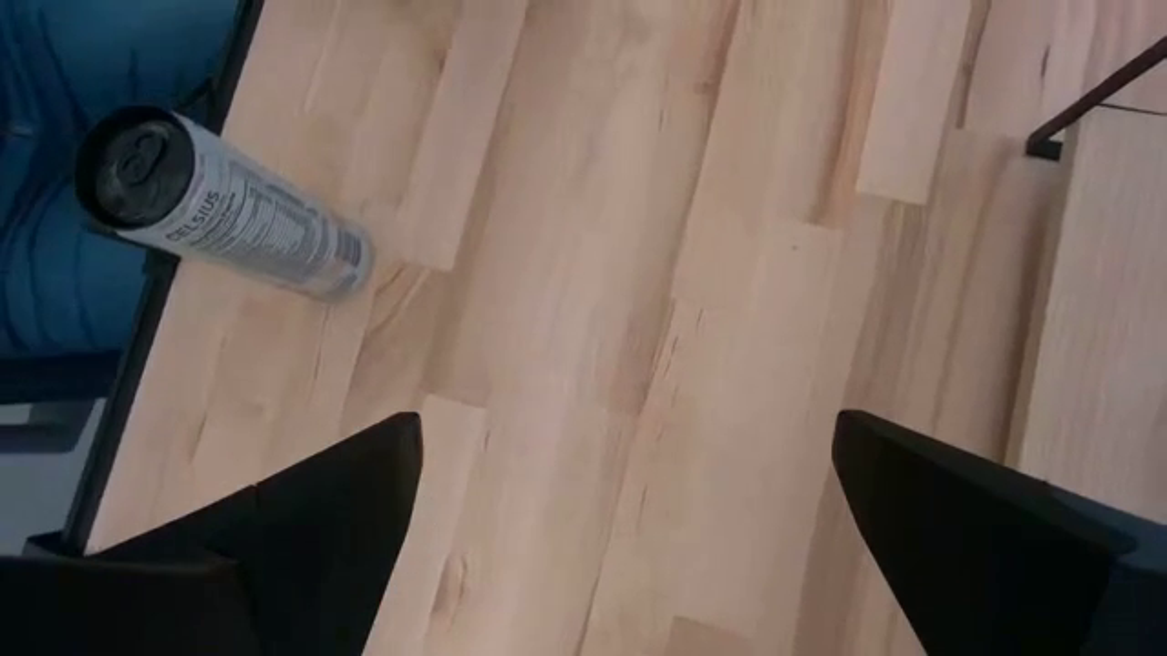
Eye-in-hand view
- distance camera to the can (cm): 24.1
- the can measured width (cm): 5.1
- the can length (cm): 15.7
